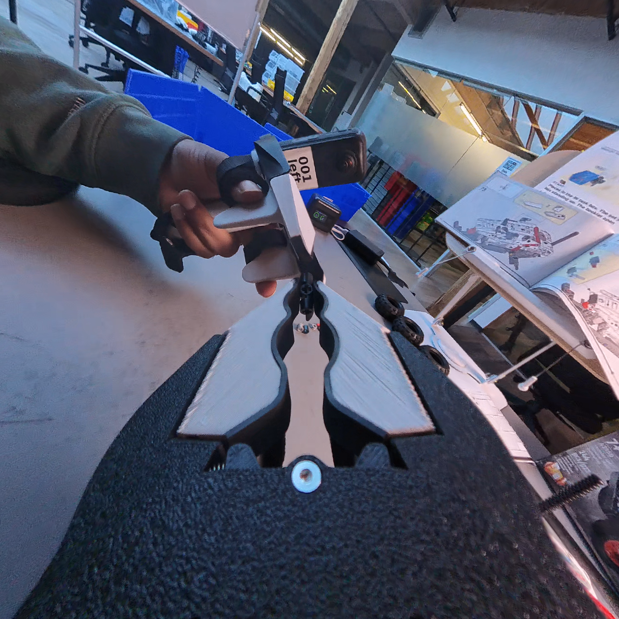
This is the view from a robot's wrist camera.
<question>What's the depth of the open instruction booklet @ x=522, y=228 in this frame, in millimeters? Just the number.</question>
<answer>397</answer>
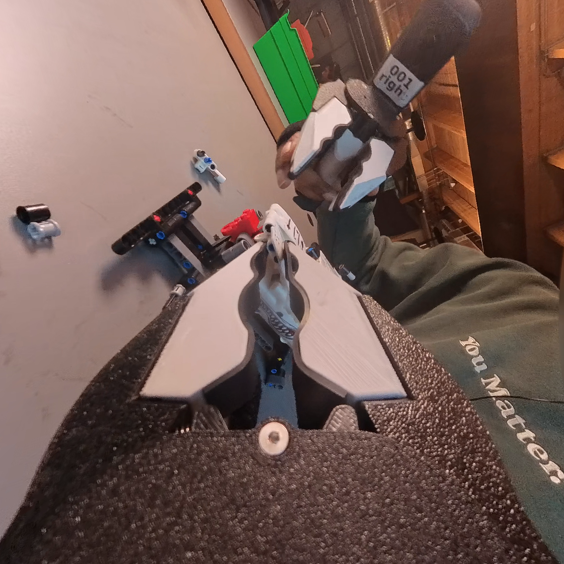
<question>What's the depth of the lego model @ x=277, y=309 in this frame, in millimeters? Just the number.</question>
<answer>158</answer>
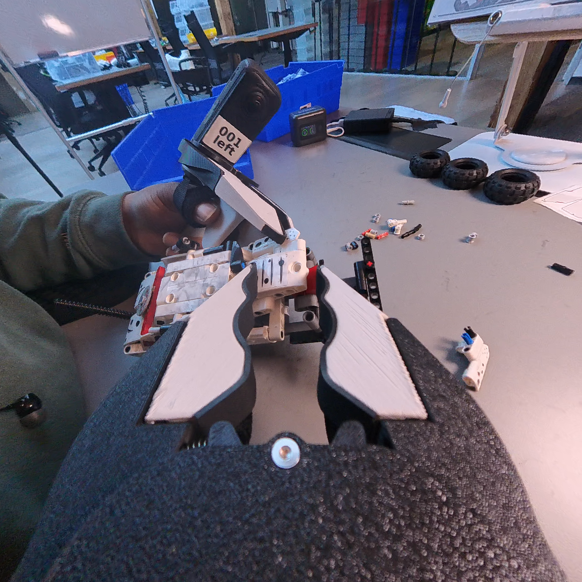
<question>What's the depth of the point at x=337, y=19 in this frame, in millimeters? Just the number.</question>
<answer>4239</answer>
